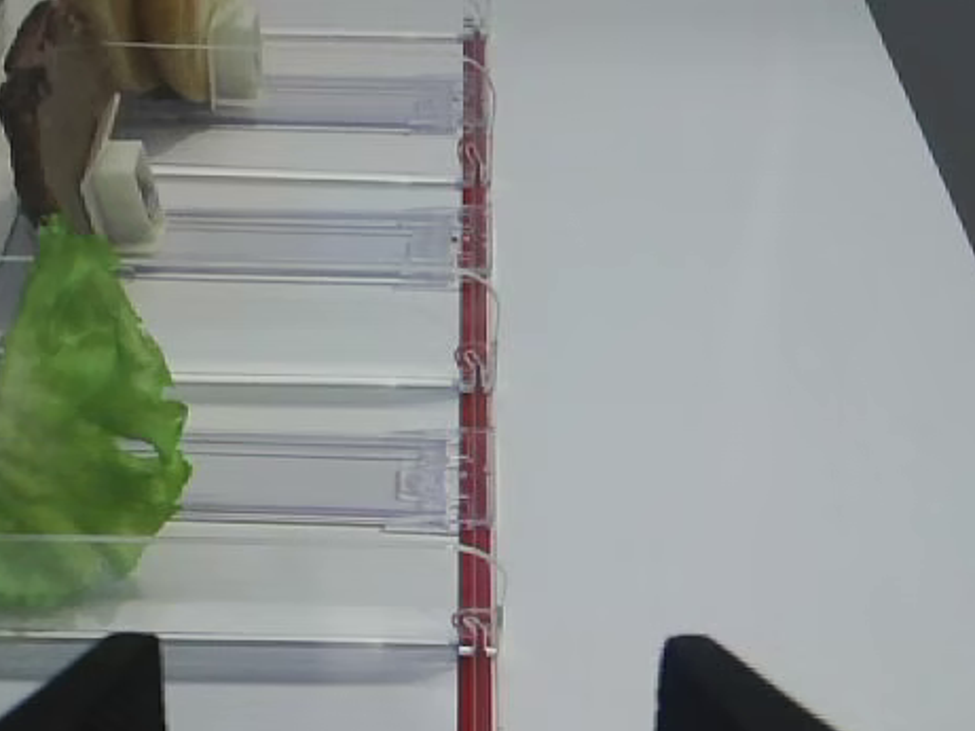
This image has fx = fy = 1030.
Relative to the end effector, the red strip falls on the right.
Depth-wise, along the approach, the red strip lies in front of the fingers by 24 cm.
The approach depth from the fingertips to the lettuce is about 17 cm.
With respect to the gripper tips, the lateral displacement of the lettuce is 10 cm left.
